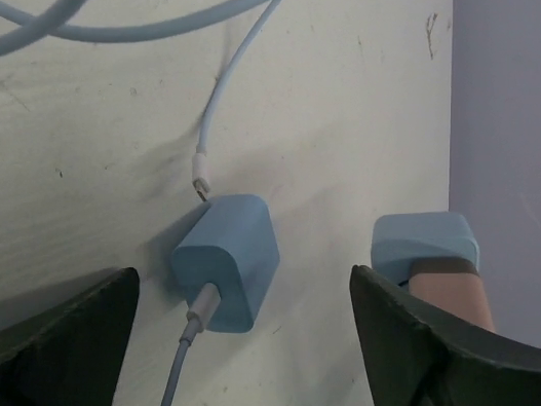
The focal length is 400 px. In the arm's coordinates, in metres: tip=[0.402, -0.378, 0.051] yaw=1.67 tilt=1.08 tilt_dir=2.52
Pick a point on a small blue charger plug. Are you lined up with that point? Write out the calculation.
Small blue charger plug: pixel (227, 262)
Spot straight below the gripper: (240, 270)
Offset right in the picture ≈ -0.005 m
Offset up in the picture ≈ 0.003 m
Picture right, in the arm's axes = (cos(yaw), sin(yaw)) = (cos(1.67), sin(1.67)) = (-0.099, 0.995)
Picture up, in the arm's axes = (-sin(yaw), cos(yaw)) = (-0.995, -0.099)
Move = offset right * picture right + offset up * picture up = -0.005 * (-0.099, 0.995) + 0.003 * (-0.995, -0.099) = (-0.002, -0.005) m
Goal = tip + move = (0.402, -0.378) + (-0.002, -0.005) = (0.400, -0.383) m
Length of the move = sqrt((-0.002)^2 + (-0.005)^2) = 0.005 m
Lined up (within 0.02 m)? 0.005 < 0.02, so yes
